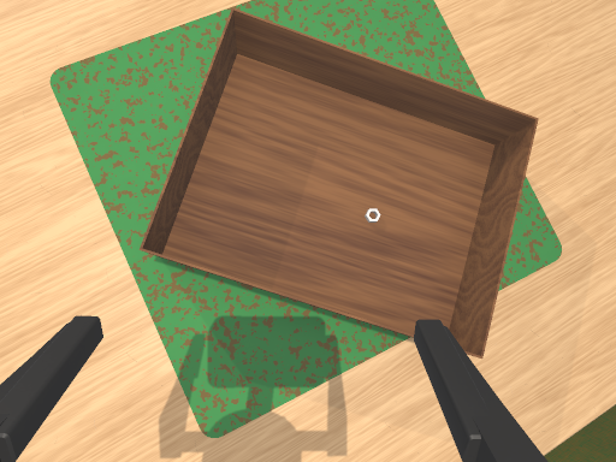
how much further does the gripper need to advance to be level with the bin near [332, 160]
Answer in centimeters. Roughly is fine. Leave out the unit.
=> 34
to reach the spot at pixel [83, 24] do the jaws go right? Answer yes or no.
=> no
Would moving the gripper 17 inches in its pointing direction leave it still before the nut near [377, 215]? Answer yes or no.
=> no
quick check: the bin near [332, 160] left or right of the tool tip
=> right
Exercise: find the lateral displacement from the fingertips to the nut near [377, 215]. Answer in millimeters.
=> 87 to the right
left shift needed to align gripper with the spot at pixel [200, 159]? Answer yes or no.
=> yes
